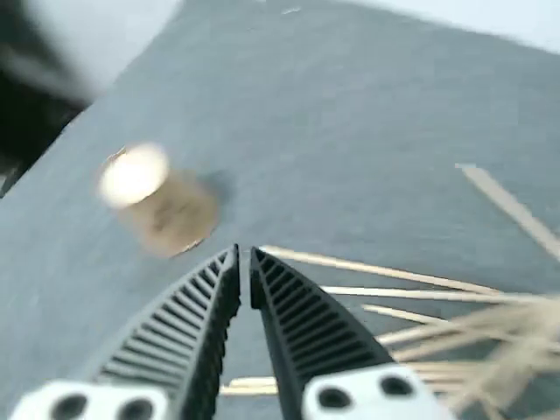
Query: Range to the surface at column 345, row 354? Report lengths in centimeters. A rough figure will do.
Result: 9 centimeters
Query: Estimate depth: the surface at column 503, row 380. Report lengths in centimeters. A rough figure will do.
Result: 28 centimeters
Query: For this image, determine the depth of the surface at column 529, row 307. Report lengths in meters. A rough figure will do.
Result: 0.30 meters
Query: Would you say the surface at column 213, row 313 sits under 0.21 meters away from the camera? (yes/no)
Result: yes
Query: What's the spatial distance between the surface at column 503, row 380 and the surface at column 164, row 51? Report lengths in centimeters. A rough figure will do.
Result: 45 centimeters
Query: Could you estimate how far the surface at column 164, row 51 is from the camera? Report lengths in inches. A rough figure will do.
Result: 18 inches
